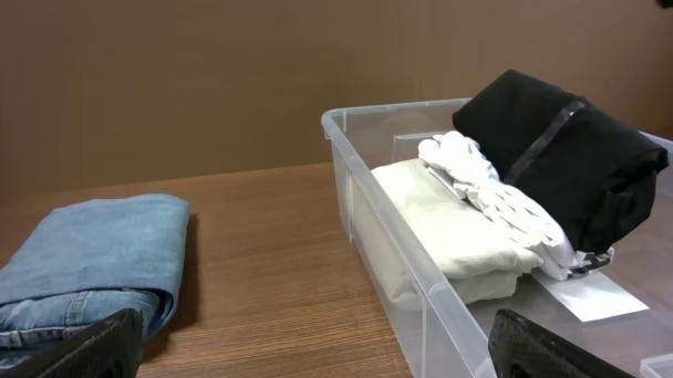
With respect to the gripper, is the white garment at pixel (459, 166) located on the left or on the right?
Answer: right
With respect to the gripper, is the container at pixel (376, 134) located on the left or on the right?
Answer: right
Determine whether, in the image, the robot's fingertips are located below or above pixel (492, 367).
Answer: above
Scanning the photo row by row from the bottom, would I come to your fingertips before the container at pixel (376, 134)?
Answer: yes
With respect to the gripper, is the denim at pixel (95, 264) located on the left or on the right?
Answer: left
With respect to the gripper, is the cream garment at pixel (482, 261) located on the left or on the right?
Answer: right
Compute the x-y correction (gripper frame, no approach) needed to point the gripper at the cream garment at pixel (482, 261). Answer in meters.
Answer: 0.131 m right, 0.100 m down
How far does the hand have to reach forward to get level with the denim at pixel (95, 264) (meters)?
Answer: approximately 0.199 m
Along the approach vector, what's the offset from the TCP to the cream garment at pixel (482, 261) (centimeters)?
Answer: approximately 16.7 cm
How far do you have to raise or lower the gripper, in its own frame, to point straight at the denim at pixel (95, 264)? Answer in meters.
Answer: 0.128 m down
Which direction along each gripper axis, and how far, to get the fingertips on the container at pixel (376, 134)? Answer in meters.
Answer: 0.070 m right, 0.051 m down, 0.364 m forward
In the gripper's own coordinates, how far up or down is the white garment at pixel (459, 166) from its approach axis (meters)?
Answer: 0.064 m down
